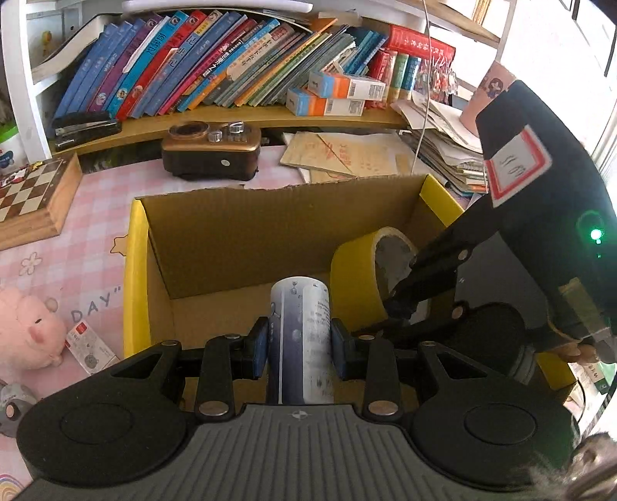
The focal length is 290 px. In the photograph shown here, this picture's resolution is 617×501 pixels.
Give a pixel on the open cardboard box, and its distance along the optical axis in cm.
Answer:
[247, 239], 21.9 cm

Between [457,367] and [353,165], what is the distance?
39.9cm

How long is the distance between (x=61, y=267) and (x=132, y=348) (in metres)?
0.251

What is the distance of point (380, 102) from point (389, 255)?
45.7cm

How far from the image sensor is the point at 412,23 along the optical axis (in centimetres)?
58.7

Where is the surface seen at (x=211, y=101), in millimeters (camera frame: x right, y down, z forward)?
(-159, -286, 458)

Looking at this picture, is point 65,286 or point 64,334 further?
point 65,286

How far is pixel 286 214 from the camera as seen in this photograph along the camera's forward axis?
21.3 centimetres

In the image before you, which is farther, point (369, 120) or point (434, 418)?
point (369, 120)

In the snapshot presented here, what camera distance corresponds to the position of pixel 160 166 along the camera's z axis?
0.391 metres

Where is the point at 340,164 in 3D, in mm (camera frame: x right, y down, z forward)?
(66, -143, 429)

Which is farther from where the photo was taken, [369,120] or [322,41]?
[369,120]

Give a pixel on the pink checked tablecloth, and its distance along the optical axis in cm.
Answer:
[96, 204], 32.1 cm

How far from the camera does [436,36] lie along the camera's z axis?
0.605 m

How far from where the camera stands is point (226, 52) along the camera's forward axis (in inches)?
15.27

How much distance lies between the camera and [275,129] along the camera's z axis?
508 mm

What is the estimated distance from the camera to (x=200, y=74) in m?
0.403

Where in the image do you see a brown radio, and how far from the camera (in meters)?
(211, 154), 0.346 meters

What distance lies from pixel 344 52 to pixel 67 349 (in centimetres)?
62.9

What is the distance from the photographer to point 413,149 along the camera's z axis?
1.672ft
